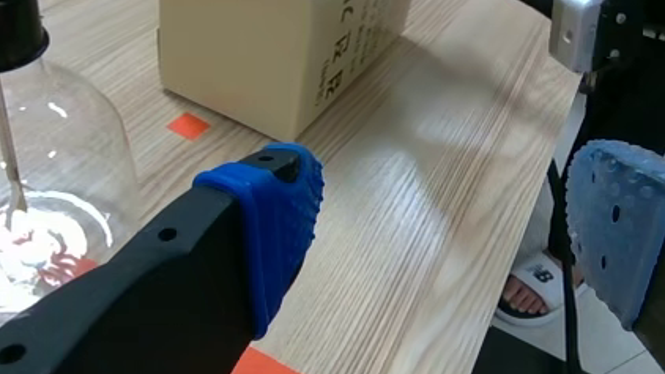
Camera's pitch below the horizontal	45°
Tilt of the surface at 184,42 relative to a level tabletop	89°
